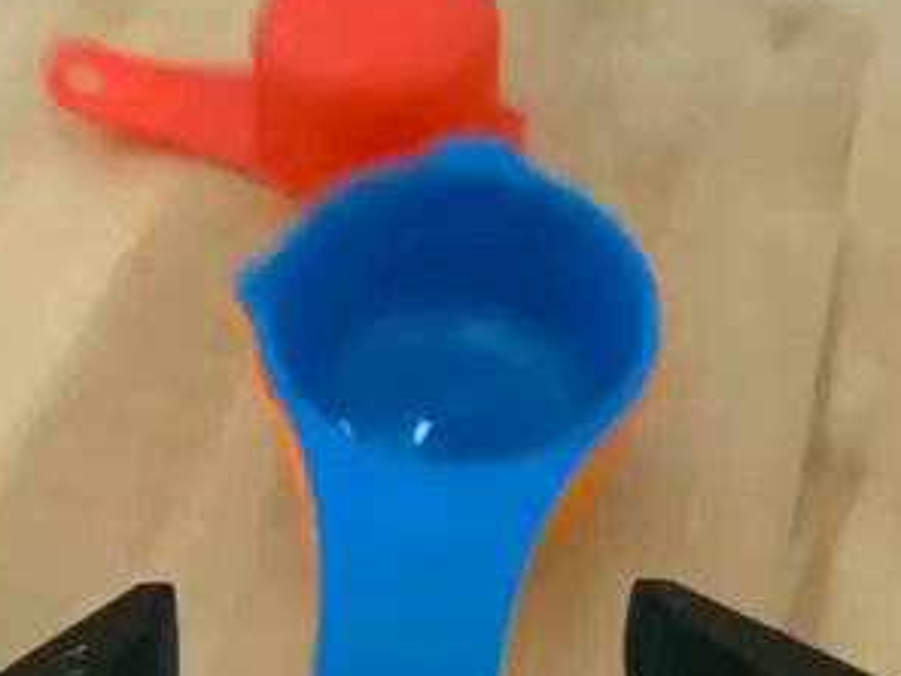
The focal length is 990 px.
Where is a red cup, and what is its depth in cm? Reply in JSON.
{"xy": [372, 77], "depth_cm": 26.0}
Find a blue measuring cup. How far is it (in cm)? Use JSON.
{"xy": [455, 302], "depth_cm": 24.4}
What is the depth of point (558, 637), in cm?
22.1
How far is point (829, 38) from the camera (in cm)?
31.2
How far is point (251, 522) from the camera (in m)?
0.242
